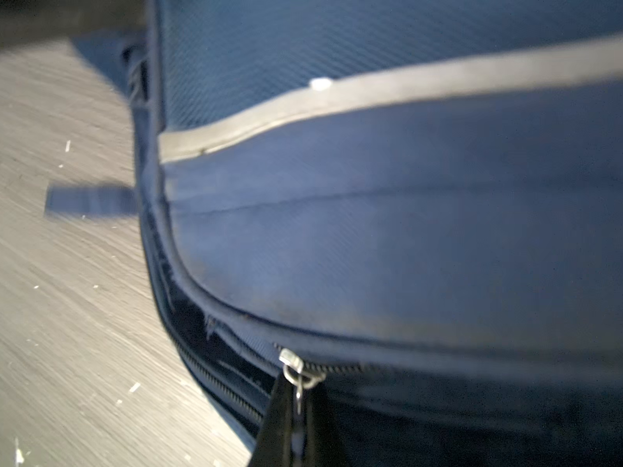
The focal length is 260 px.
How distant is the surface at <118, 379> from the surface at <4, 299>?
15.2 centimetres
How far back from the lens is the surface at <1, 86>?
27.5 centimetres
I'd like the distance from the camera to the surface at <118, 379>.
19.3 centimetres
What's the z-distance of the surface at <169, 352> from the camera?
18.4 centimetres
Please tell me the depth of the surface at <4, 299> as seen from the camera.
23.4 centimetres
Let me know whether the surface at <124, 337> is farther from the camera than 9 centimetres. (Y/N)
Y
